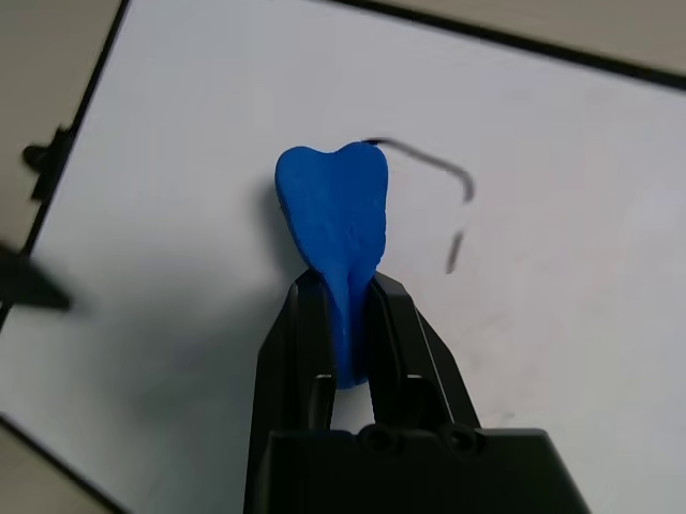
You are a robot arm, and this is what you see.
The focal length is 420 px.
distance camera the spot at (420, 405) 8.7 cm
How much distance separates the camera from the blue eraser @ (333, 218)? 12.4 cm
How far apart are the spot at (413, 460) and the blue eraser @ (333, 218) in real space, point to point? 7.5 cm
Work out how far the spot at (413, 460) is from the camera's viewpoint. 6.3 cm
Give me the range from the camera to the spot at (495, 388). 14.8 cm
Estimate the camera's range to the spot at (446, 479). 6.0 cm
